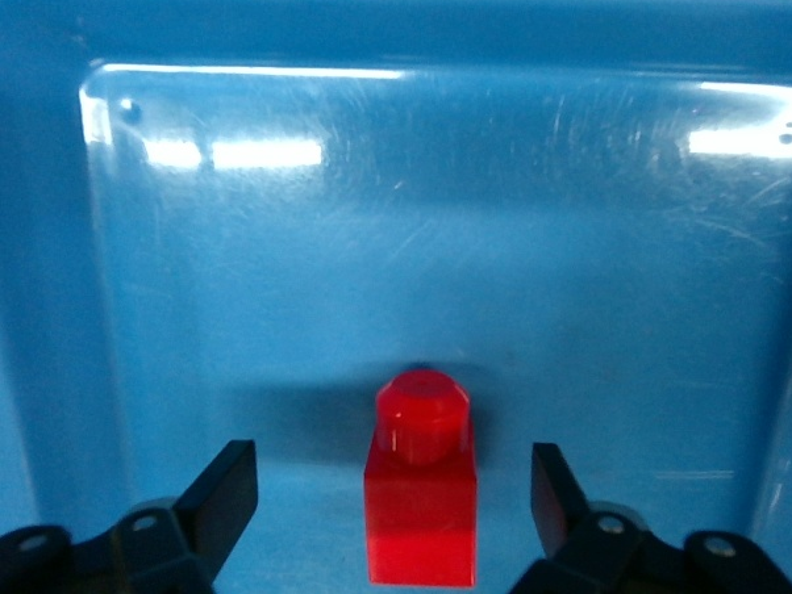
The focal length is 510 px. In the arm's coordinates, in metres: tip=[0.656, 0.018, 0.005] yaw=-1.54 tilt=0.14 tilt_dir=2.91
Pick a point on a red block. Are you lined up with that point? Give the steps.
Red block: at (421, 515)
Spot straight below the gripper: (393, 476)
Gap right in the image: about 0.010 m
Gap up in the image: about 0.006 m (as if seen from straight overhead; perspective puts the point's pixel below the landing spot)
Image right, in the arm's axes = (cos(yaw), sin(yaw)) = (cos(-1.54), sin(-1.54)) = (0.031, -1.000)
Image up, in the arm's axes = (-sin(yaw), cos(yaw)) = (1.000, 0.031)
Move = gap right * image right + gap up * image up = 0.010 * (0.031, -1.000) + 0.006 * (1.000, 0.031) = (0.006, -0.010) m
New position = tip + move = (0.656, 0.018) + (0.006, -0.010) = (0.662, 0.008) m
Length of the move = sqrt(0.006^2 + (-0.010)^2) = 0.012 m
Lined up (within 0.02 m)? 0.012 < 0.02, so yes
